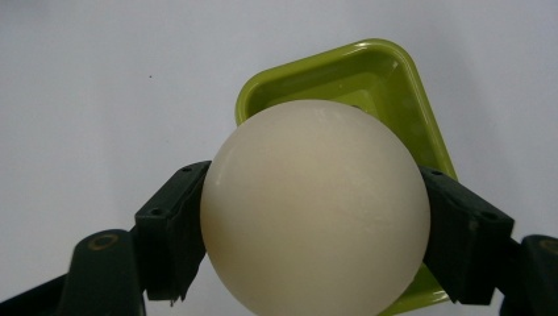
As seen in the photo, which lies farther from the camera: the cream-white ball at <316, 208> or the green tray at <387, 82>? green tray
As seen in the photo, which lies farther from the camera: the spot at pixel <496, 174> or the spot at pixel <292, 183>? spot at pixel <496, 174>
As seen in the photo, which lies farther from the camera: the spot at pixel <199, 37> or the spot at pixel <466, 158>? spot at pixel <199, 37>
Compute the depth of the spot at pixel <121, 17> in camera coordinates. I need it in m. Round it. Number only. 0.20
Any idea how far the cream-white ball at <316, 208> is from the green tray at <387, 82>? I need it in m. Round it. Number only. 0.11
Please determine how far apart the spot at pixel <199, 37> and the spot at pixel <496, 174> are. I need it in m. Round it. Number only. 0.20
Camera distance of the spot at pixel <179, 125>? I need it in m. Round it. Number only. 0.18
Say how far the spot at pixel <466, 158> is from the spot at pixel <121, 17>. I need it in m. Round it. Number only. 0.24
